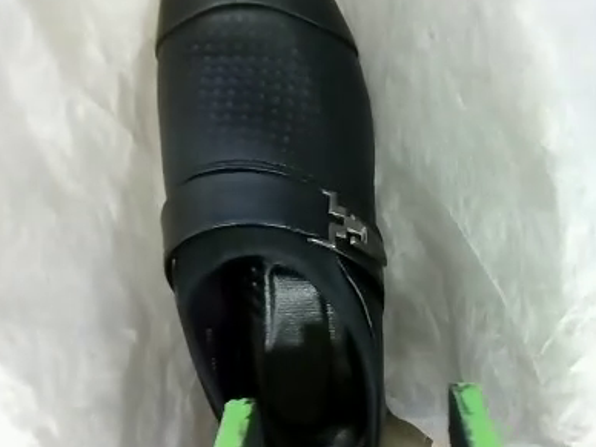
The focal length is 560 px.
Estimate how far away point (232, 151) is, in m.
0.193
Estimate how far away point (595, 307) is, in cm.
16.8
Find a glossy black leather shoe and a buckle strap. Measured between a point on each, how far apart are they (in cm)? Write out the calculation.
Glossy black leather shoe: pixel (275, 260), depth ≈ 18.1 cm
Buckle strap: pixel (214, 200), depth ≈ 18.4 cm
Offset across the image ≈ 2.9 cm
Depth offset = 18.4 - 18.1 = 0.3 cm
Straight-line distance = √(offset across the image² + depth offset²) = √(2.9² + 0.3²) = 2.9 cm
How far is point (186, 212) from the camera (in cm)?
18.5
